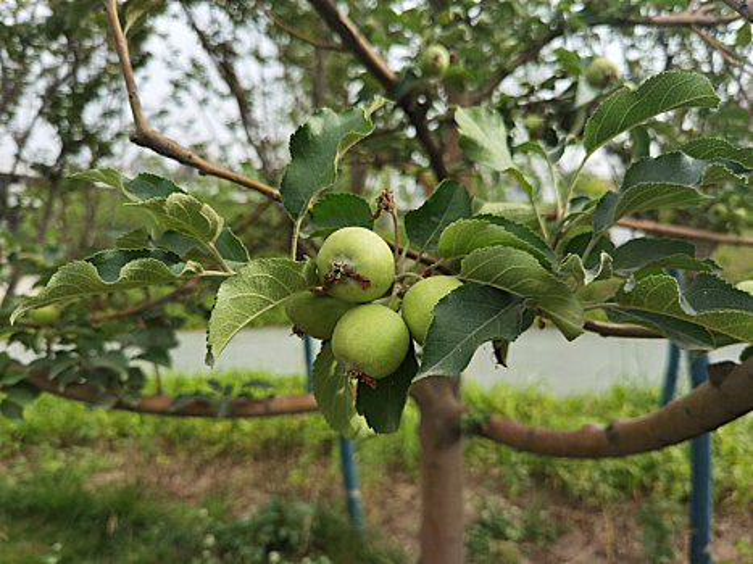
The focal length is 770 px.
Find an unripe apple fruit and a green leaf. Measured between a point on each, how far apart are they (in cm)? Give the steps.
Unripe apple fruit: pixel (355, 265), depth ≈ 38.7 cm
Green leaf: pixel (110, 276), depth ≈ 39.9 cm
Offset across the image ≈ 12.7 cm
Depth offset = 39.9 - 38.7 = 1.2 cm
Total distance = sqrt(offset across the image^2 + depth offset^2) = sqrt(12.7^2 + 1.2^2) = 12.8 cm
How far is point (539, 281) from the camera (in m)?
0.38
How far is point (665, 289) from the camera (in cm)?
38.9
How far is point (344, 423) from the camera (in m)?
0.47
